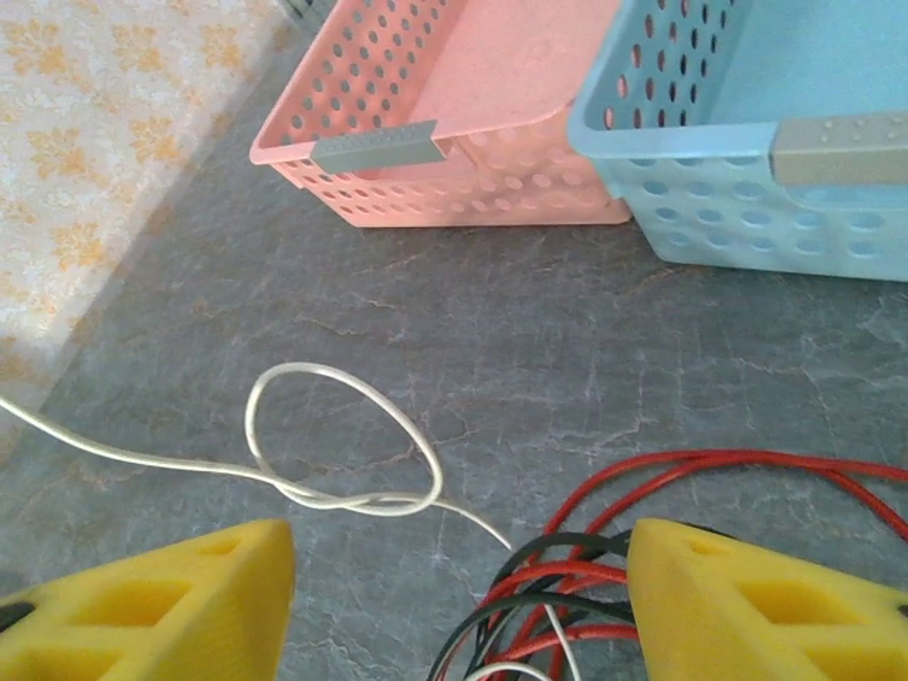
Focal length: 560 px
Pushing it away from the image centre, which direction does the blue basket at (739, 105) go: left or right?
right
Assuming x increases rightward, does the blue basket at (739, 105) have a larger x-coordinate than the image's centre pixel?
yes
